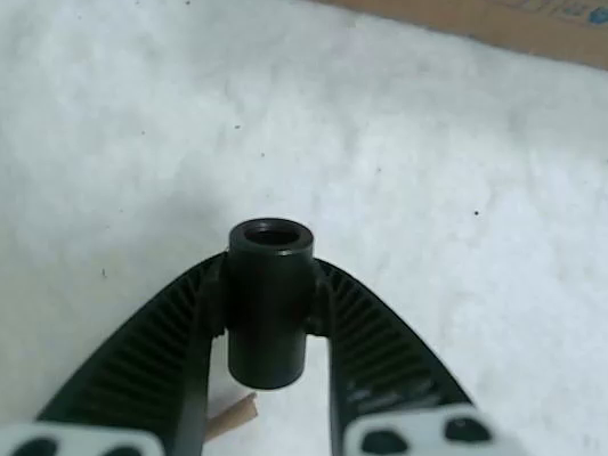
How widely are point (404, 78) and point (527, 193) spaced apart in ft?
0.17

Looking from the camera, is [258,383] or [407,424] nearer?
[407,424]

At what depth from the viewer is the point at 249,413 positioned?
131mm

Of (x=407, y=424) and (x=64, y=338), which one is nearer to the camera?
(x=407, y=424)

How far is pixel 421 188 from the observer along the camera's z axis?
15.2cm

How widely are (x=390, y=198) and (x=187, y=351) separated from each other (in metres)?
0.08

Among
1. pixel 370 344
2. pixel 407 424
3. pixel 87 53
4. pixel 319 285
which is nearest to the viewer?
pixel 407 424

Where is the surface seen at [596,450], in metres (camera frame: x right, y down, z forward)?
(0.083, 0.064, 0.149)

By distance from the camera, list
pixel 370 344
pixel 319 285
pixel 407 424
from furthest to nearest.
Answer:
1. pixel 319 285
2. pixel 370 344
3. pixel 407 424

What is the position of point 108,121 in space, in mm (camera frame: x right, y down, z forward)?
(-53, -29, 140)

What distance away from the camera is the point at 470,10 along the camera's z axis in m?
0.14

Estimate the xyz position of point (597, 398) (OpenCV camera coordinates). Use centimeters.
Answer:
(8.5, 4.9, 15.1)

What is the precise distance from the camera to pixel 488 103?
0.16 m

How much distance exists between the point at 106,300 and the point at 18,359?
0.080 feet

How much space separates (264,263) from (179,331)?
0.02m

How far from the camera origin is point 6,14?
0.14 m

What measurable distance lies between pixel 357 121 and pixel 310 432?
88 mm

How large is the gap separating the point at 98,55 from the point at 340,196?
0.256 ft

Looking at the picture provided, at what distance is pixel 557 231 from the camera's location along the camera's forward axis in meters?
0.16

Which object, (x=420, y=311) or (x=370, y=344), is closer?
(x=370, y=344)

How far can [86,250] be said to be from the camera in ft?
0.44

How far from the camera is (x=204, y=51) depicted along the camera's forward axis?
0.482 ft

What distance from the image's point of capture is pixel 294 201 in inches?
5.73
